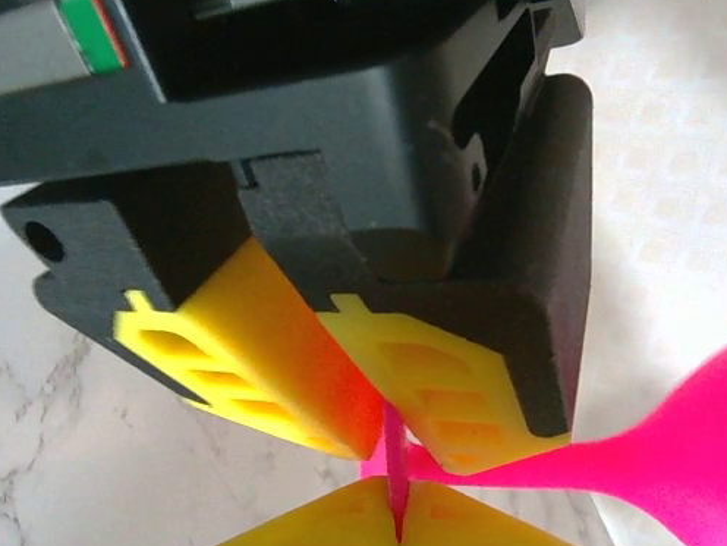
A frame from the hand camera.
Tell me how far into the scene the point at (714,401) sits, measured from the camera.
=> ~0.112 metres
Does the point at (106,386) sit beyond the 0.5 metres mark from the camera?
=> no
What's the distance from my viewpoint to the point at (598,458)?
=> ~0.117 metres
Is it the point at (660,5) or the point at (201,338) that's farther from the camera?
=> the point at (660,5)
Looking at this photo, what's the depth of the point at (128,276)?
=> ~0.071 metres
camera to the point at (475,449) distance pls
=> ~0.086 metres
